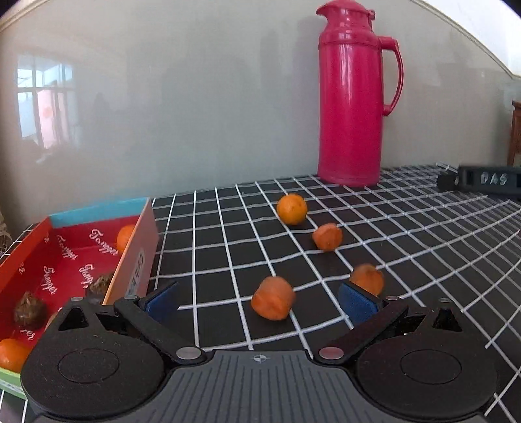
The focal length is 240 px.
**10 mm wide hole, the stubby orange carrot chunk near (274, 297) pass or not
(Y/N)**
N.

